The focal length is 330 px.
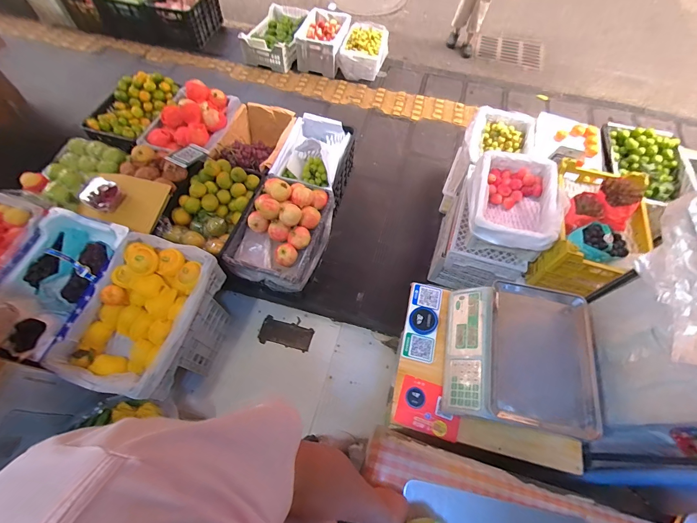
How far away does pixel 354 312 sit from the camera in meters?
1.640

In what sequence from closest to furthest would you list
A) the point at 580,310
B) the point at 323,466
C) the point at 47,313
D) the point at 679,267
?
the point at 323,466 < the point at 679,267 < the point at 580,310 < the point at 47,313

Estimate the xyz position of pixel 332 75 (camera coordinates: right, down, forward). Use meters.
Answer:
(-0.121, -1.400, 2.490)

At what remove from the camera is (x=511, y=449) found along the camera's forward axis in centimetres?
79.5

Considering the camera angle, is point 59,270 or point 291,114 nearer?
point 59,270

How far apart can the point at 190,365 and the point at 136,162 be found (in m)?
0.937

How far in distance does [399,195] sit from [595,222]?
0.992m

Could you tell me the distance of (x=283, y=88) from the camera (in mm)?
2467

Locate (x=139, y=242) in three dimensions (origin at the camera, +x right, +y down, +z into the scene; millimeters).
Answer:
(-776, -72, 1229)

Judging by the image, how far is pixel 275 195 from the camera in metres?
1.495

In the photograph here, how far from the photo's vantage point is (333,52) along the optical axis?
7.847ft

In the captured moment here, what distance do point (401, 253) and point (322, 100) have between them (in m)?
1.366

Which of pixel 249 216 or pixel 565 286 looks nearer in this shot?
pixel 565 286

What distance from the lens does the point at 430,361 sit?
0.891m

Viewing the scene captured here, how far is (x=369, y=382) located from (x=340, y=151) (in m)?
1.179

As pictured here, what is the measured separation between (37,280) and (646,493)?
1.909 meters

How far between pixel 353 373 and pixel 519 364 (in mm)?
900

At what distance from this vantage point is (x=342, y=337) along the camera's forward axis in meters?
1.612

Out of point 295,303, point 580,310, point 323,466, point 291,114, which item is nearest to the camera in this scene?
point 323,466

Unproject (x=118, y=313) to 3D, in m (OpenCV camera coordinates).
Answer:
(-0.815, 0.183, 1.172)

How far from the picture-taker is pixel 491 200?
1301 mm

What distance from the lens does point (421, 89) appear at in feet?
8.224
